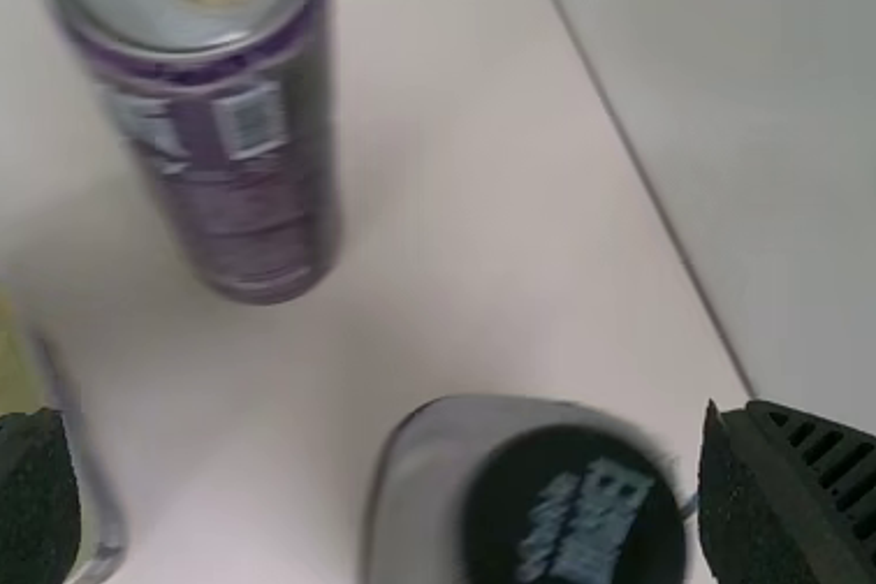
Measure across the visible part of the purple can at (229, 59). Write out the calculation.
True span ≈ 4.9 cm
Endpoints: (105, 101), (327, 27)
Span in pixels = √((327 − 105)² + (101 − 27)²) = 234 px
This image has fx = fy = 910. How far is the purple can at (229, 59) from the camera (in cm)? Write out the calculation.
Depth = focal length × true span ÷ span in pixels = 910 × 4.9 ÷ 234 = 19.1 cm
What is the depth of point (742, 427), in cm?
10.7
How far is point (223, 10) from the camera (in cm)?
17.7
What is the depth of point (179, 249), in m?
0.32
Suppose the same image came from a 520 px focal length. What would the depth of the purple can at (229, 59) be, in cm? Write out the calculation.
Depth = focal length × true span ÷ span in pixels = 520 × 4.9 ÷ 234 = 10.9 cm
